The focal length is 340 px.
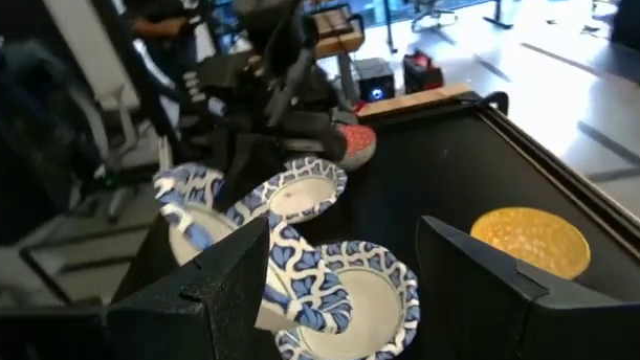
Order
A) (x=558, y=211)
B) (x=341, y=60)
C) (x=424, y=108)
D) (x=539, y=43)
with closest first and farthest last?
(x=558, y=211) → (x=424, y=108) → (x=341, y=60) → (x=539, y=43)

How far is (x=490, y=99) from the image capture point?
74.0 centimetres

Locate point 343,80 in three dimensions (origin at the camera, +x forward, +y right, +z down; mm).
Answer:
(2437, 165, -716)

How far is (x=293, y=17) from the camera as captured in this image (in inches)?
12.89

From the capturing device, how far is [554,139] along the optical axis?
2.010 metres

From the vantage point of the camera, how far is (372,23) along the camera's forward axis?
4.179m

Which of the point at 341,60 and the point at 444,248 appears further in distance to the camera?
the point at 341,60

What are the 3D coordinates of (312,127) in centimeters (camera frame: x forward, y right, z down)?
(30.3, -0.6, -4.7)

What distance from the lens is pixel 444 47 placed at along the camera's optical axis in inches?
146.05

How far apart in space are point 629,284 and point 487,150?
298 mm

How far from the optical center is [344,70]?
2.417 metres

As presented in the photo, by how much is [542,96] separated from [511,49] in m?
1.092

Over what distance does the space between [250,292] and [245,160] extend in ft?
0.720

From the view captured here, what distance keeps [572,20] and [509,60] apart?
1.051 m

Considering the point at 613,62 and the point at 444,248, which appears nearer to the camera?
the point at 444,248

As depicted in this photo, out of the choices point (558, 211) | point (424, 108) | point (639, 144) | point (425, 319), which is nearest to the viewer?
point (425, 319)

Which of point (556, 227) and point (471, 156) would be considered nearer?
point (556, 227)

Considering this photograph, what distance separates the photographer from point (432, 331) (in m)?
0.373

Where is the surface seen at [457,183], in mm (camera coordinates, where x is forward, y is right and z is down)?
(557, 224, 6)

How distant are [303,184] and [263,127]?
0.244 m

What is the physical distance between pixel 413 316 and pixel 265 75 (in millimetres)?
277

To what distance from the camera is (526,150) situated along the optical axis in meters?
0.589

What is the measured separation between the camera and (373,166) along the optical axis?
2.135 feet
